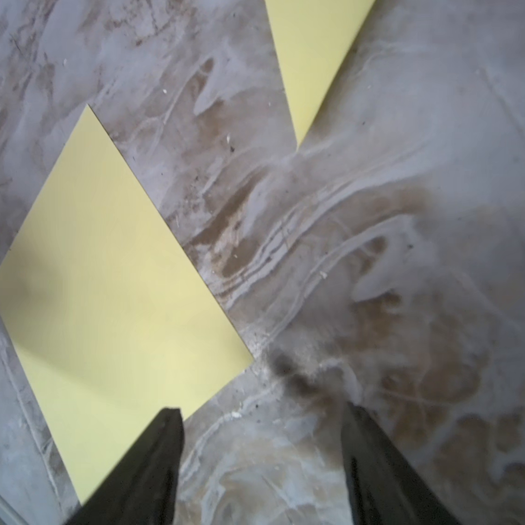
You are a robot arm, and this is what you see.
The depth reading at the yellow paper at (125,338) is 153 mm.
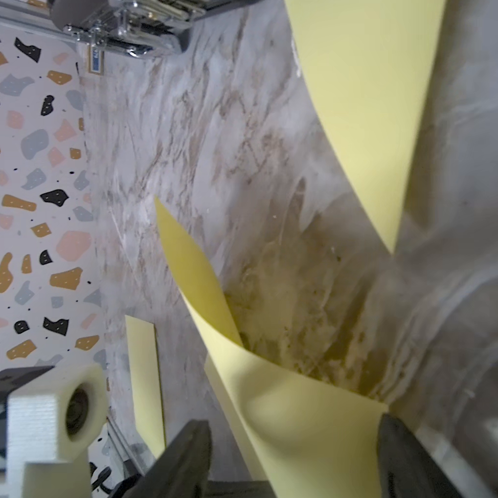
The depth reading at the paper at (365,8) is 103 mm.
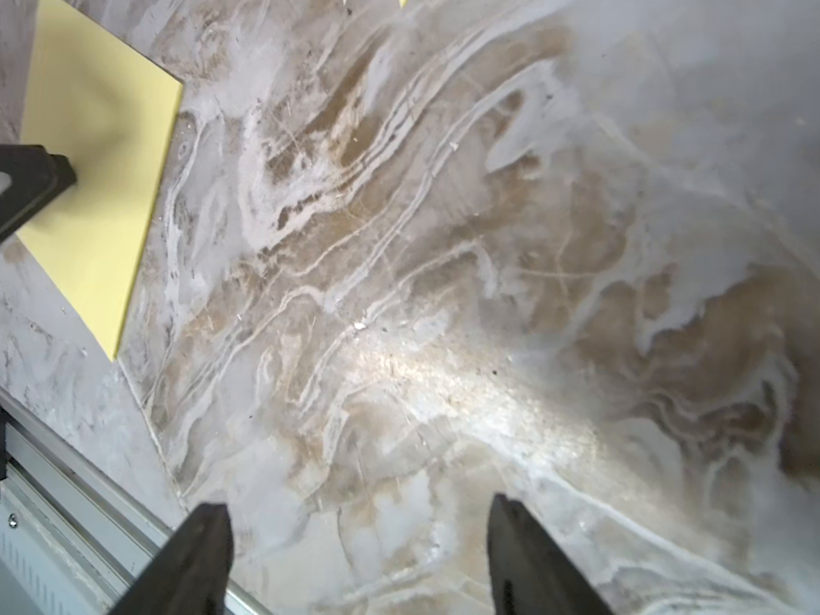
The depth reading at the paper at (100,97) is 248 mm.
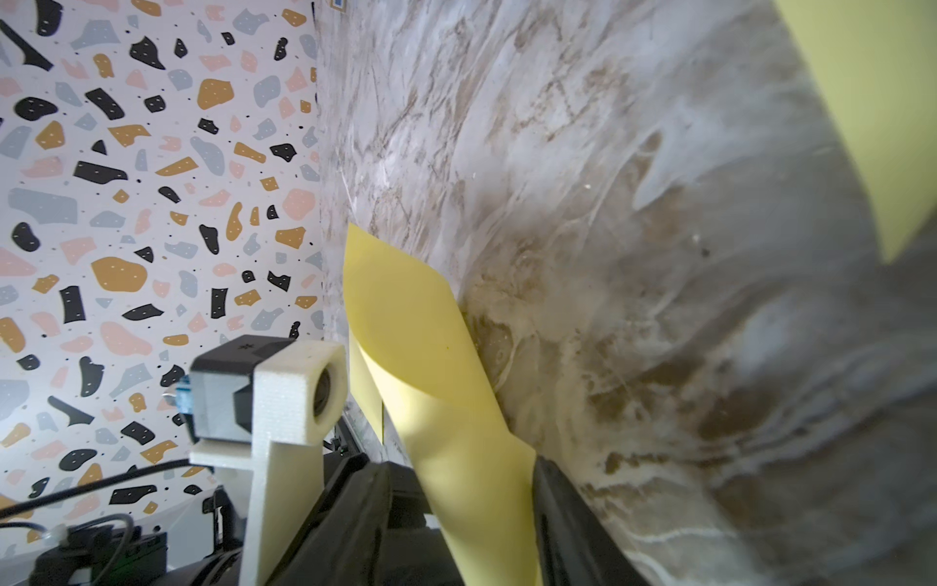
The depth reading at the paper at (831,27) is 67 mm.
